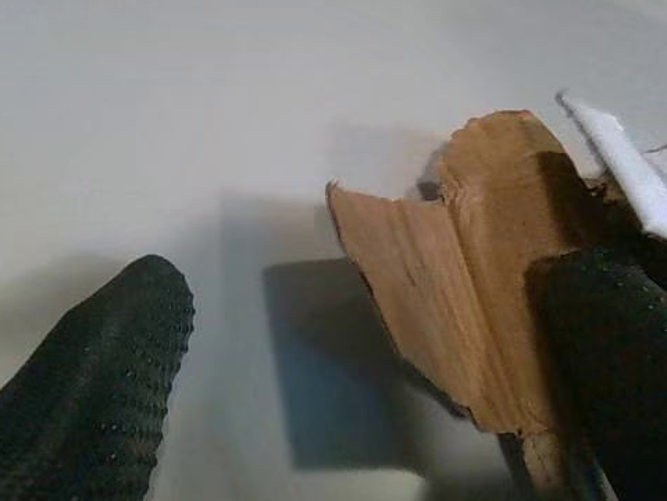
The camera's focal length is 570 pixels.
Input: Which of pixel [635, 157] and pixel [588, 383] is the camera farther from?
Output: pixel [635, 157]
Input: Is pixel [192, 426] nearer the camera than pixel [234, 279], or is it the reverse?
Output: pixel [192, 426]
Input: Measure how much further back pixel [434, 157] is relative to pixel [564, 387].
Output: 68 mm
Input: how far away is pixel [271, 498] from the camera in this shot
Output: 98 mm
